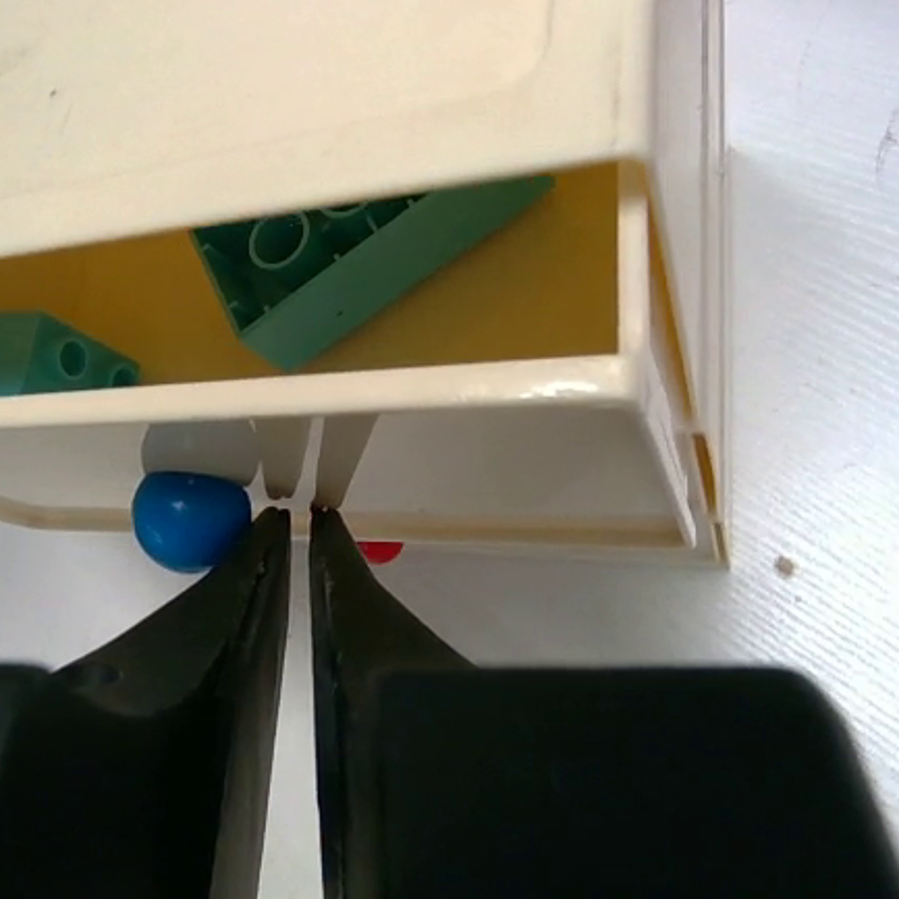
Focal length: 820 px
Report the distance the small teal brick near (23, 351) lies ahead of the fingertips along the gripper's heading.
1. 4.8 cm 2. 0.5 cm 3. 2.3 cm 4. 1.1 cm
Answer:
1.
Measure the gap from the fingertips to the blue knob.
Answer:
2.0 cm
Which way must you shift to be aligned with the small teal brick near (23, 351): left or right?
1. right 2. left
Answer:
2.
